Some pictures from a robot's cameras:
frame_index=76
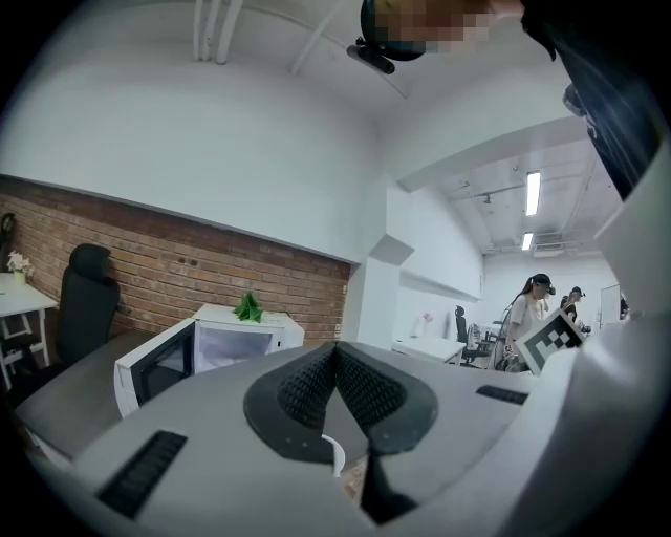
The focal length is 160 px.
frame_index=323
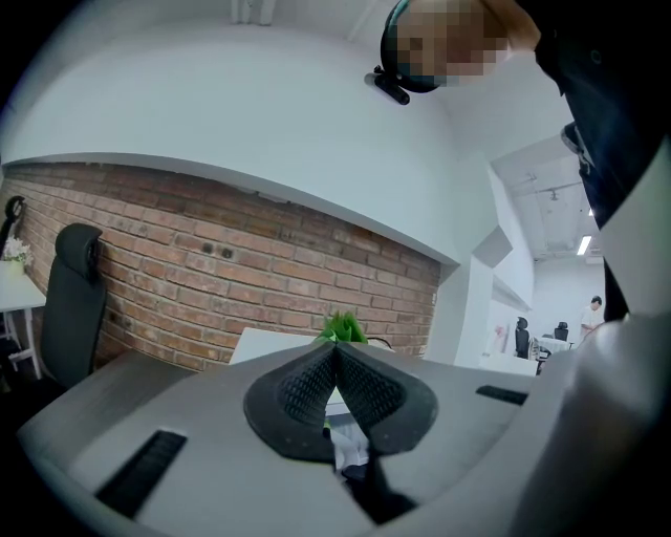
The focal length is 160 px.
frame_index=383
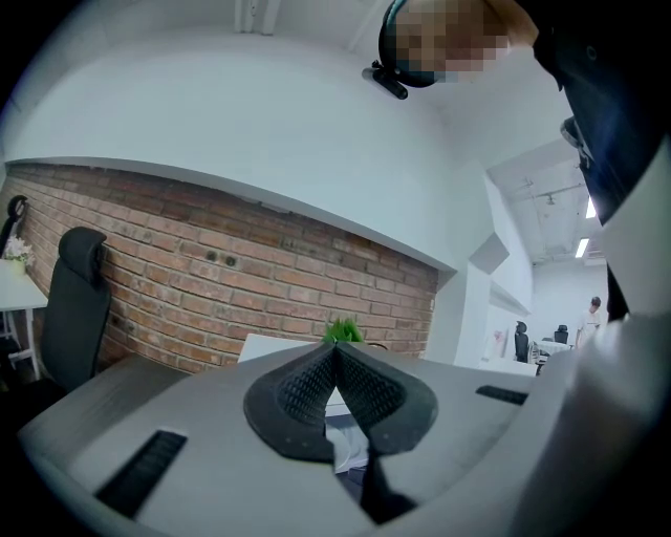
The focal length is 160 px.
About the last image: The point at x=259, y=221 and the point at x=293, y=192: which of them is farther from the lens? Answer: That's the point at x=259, y=221.
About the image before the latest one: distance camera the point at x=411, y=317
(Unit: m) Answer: About 0.76 m from the camera.
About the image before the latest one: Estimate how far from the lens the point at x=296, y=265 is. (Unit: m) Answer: I'd say 0.55 m.
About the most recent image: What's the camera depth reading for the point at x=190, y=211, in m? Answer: It's roughly 0.44 m from the lens.
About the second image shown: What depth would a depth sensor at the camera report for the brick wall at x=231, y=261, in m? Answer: Looks like 0.47 m.
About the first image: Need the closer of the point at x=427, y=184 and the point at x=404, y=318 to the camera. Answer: Closer: the point at x=427, y=184
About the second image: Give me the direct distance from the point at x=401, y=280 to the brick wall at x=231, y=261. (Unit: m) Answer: That's roughly 0.72 m.
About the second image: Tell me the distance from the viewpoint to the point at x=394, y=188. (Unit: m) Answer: I'd estimate 0.57 m.
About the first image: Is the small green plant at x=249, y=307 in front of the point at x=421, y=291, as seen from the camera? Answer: yep
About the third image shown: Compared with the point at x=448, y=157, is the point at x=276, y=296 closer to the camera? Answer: yep
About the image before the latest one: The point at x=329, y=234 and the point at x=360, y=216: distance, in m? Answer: It's about 0.14 m.
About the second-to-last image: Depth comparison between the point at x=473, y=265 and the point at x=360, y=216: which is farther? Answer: It's the point at x=473, y=265.
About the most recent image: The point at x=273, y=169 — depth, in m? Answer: That's 0.43 m.
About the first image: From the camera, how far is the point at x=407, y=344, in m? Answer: Looks like 1.37 m.
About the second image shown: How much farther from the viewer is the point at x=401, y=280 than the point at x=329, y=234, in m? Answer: 0.13 m more distance.
